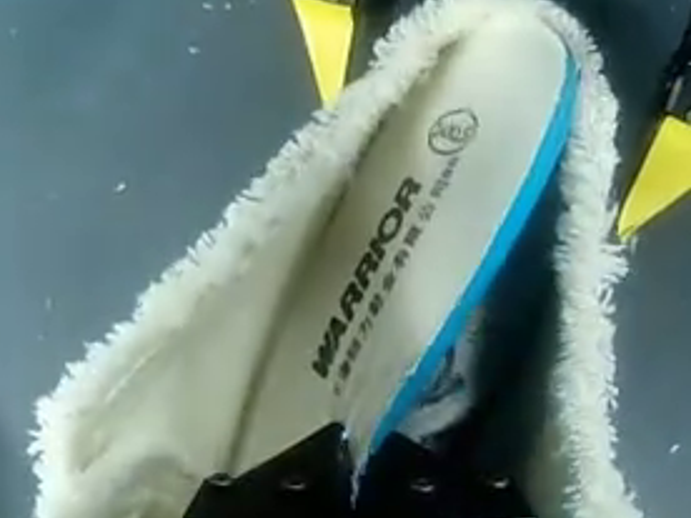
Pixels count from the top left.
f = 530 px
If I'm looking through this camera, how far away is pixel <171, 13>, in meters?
0.192 m
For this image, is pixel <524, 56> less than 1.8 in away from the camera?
No
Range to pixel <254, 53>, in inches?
7.0 in
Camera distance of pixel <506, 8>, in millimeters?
110 mm
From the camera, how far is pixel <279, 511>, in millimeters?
82 mm
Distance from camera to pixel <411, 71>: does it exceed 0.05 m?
Yes
